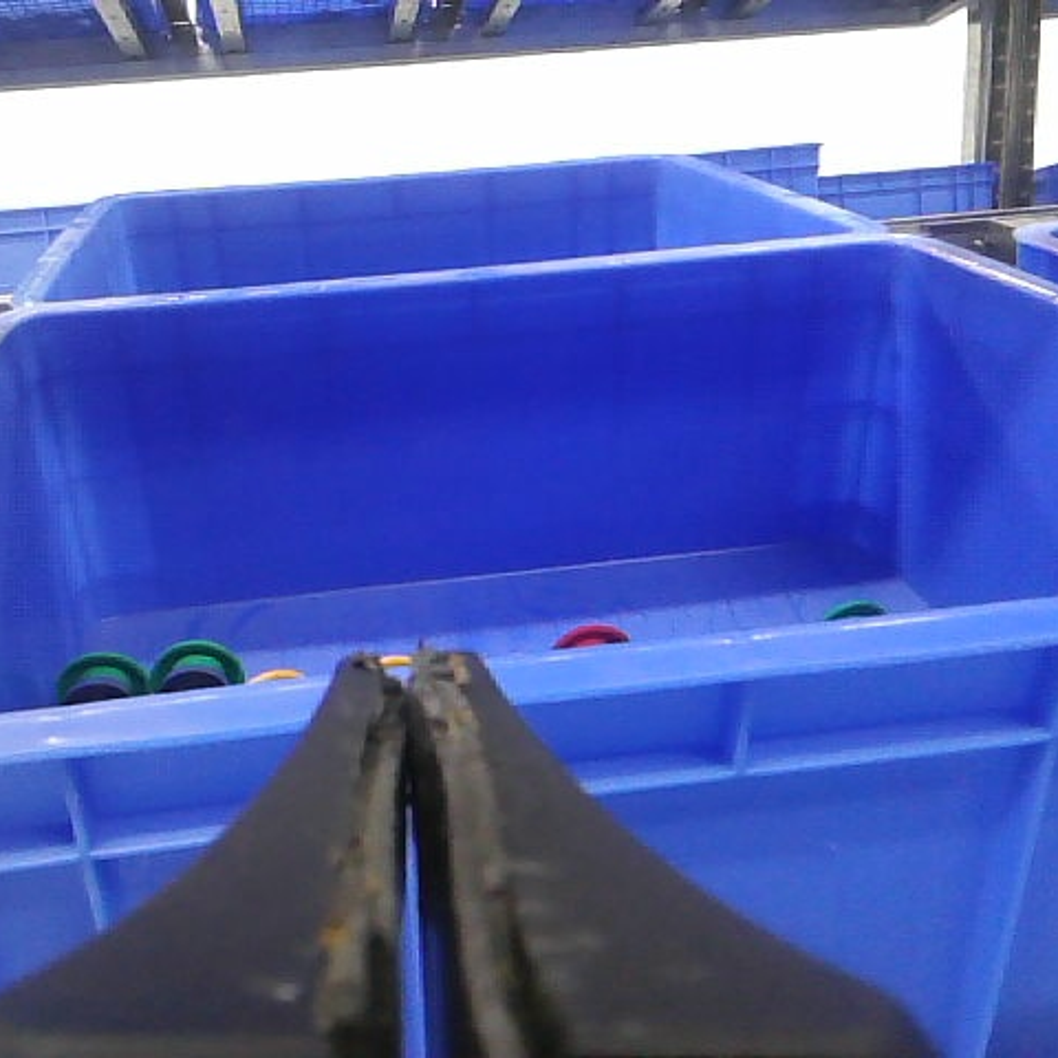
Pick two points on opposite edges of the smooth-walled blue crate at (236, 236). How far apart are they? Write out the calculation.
Physical size ~ 42.9 cm
Edges: (50, 251), (788, 193)
Apparent size = sqrt((788 - 50)**2 + (251 - 193)**2) = 740 px
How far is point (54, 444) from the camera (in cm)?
48.6
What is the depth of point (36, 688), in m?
0.43
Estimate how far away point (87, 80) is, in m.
1.84
